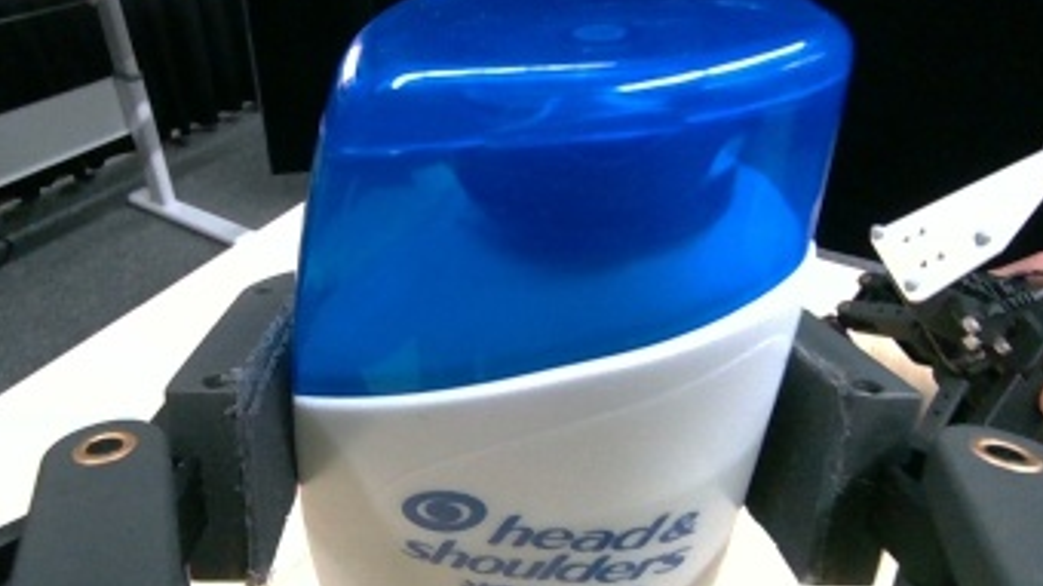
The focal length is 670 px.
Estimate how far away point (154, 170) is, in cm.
175.7
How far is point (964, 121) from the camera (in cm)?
72.3
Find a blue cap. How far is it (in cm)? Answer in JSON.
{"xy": [581, 124], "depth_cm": 5.5}
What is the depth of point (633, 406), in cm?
6.5
